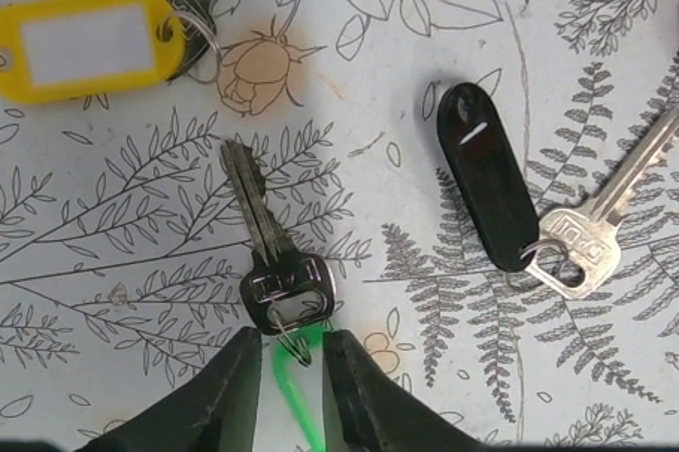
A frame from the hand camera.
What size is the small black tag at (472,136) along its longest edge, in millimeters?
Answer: 48 mm.
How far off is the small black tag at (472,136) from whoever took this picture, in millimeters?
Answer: 136 mm.
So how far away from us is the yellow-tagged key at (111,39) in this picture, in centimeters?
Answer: 13.3 cm.
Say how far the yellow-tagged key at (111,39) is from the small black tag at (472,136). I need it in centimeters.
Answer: 8.7 cm.
